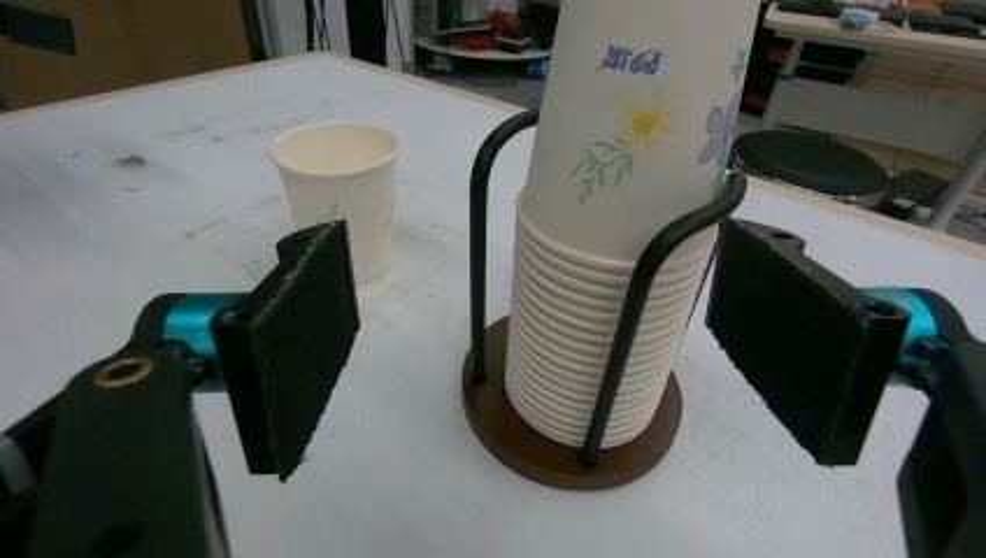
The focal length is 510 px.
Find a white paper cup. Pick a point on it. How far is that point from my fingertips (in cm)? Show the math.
Where the fingertips would meet: pixel (532, 307), depth: about 11.2 cm
White paper cup: pixel (333, 156), depth: about 31.7 cm
Ahead = object depth - fingertip depth = 31.7 - 11.2 = 20.5 cm
Right of the fingertips: about -10.8 cm
Down from the fingertips: about -8.3 cm
Distance = sqrt(ahead^2 + right^2 + down^2) = sqrt(20.5^2 + (-10.8)^2 + (-8.3)^2) = 24.6 cm
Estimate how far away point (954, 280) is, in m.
0.355
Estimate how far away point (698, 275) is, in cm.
17.5
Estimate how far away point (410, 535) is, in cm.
19.4
